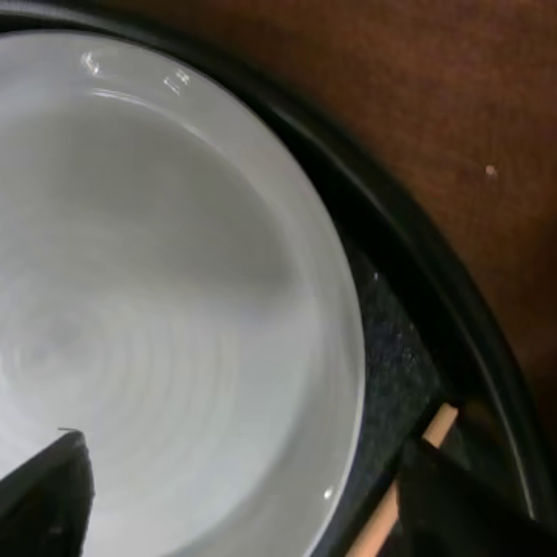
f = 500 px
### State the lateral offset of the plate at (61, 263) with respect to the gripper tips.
left 57mm

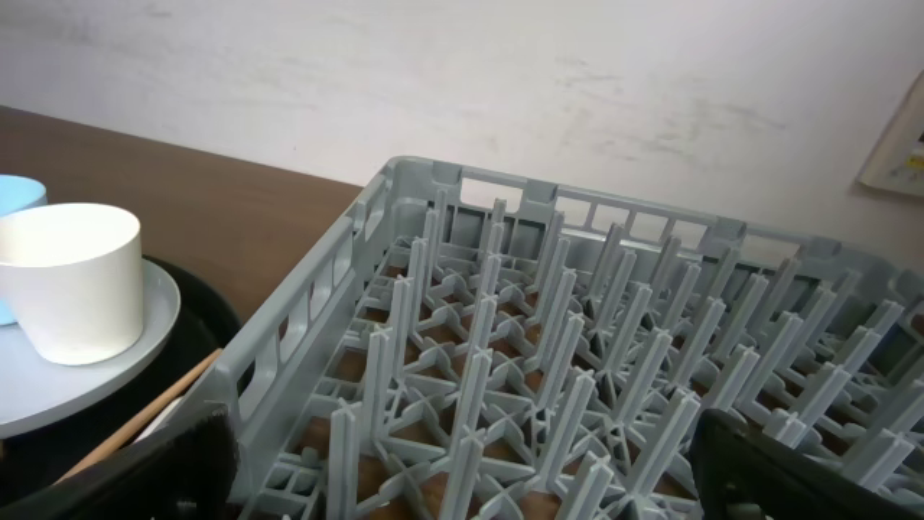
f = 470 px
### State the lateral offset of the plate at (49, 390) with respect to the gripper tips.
left 246mm

